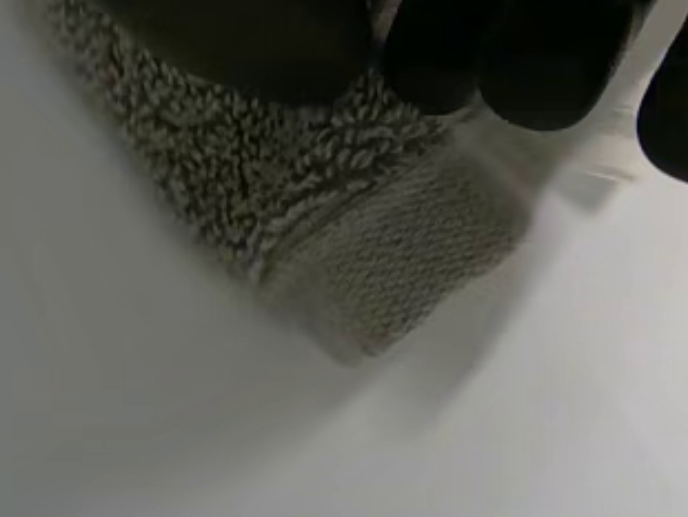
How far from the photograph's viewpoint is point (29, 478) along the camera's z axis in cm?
13.2

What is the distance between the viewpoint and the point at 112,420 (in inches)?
5.48

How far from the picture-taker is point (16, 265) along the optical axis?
139 millimetres

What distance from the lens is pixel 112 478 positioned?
0.14 meters
